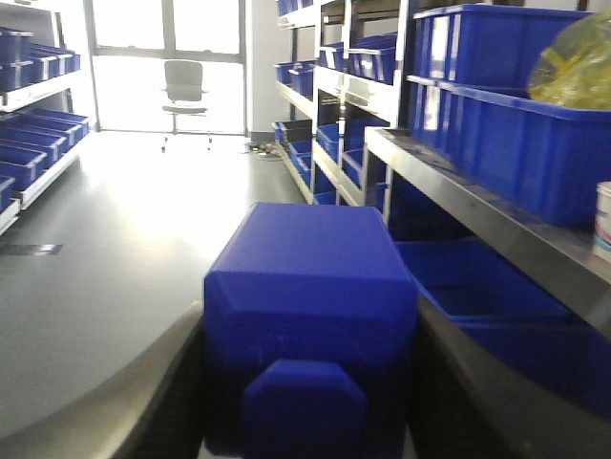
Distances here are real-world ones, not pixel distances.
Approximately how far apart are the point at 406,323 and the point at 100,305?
218.0 centimetres

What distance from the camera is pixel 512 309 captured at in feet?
4.538

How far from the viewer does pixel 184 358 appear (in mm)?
91

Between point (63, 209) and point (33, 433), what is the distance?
11.240 ft

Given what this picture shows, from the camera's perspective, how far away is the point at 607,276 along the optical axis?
565 mm

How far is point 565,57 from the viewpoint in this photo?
0.833m

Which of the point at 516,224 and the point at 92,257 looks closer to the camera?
the point at 516,224

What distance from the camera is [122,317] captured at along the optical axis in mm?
1964

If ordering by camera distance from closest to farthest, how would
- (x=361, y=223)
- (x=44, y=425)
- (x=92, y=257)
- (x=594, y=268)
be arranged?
(x=44, y=425)
(x=361, y=223)
(x=594, y=268)
(x=92, y=257)

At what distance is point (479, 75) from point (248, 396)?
3.505ft

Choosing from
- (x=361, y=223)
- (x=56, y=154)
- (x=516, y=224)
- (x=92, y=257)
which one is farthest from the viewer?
(x=56, y=154)

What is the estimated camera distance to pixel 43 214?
9.861 ft

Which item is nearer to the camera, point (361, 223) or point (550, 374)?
point (361, 223)

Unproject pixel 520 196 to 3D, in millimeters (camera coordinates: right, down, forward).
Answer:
(362, -29, 798)

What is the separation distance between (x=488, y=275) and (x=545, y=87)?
79.2 cm

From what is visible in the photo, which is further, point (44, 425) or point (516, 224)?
point (516, 224)

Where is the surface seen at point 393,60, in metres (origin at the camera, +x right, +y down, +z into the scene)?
(0.281, -0.486, 1.504)

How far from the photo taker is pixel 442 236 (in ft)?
5.373

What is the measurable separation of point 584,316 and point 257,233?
1.872 ft

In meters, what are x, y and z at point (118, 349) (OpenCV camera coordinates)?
(-0.692, 0.505, 1.764)

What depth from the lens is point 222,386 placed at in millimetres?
101

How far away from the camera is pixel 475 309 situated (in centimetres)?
148.9

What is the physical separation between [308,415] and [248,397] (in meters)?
0.012
